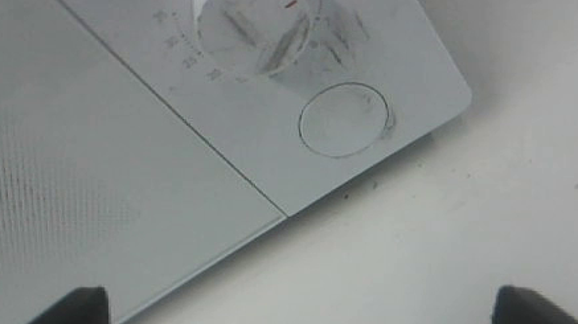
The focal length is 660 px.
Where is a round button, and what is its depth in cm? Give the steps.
Location: (344, 119)
Endpoints: (303, 140), (383, 100)
Span in the image = sqrt((383 - 303)^2 + (140 - 100)^2) = 89 px
Physical span ≈ 3.5 cm
Depth = focal length * physical span / span in the image = 660 * 3.5 / 89 = 26.0 cm
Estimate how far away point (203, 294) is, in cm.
31.6
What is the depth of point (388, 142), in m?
0.27
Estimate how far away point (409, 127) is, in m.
0.27
